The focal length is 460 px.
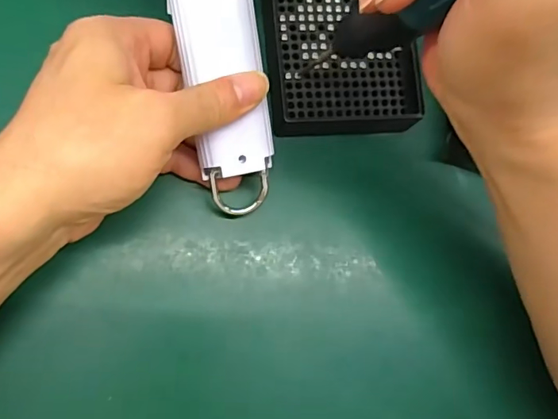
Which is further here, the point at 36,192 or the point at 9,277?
the point at 9,277

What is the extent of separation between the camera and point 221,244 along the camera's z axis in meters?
0.271

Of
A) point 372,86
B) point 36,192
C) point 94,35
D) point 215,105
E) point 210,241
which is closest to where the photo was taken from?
point 36,192

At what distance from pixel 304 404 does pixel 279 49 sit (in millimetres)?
213

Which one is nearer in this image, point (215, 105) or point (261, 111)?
point (215, 105)

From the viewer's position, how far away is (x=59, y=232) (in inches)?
7.87

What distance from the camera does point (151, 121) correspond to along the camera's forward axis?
0.602 ft

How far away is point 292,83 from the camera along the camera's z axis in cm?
28.6

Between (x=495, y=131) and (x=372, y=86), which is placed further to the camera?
(x=372, y=86)

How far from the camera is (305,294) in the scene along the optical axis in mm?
280

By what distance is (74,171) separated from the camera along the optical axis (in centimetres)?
17.4

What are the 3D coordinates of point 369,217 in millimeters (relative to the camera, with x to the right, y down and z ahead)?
(57, 6, 312)

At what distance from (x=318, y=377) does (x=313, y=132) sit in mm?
149

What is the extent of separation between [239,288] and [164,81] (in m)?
0.123

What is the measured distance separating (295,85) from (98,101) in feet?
0.454

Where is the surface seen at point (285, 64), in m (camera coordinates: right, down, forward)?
(0.001, -0.085, 0.286)

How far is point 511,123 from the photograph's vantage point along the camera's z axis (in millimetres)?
189

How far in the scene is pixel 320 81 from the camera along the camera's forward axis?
29.1cm

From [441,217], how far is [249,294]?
0.140 metres

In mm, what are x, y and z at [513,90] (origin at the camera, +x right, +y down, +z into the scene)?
(79, -39, 172)

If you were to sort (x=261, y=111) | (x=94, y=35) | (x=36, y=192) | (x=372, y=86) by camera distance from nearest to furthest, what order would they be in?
(x=36, y=192)
(x=94, y=35)
(x=261, y=111)
(x=372, y=86)

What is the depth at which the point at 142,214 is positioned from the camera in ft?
0.846

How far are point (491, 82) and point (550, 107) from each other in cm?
3.0
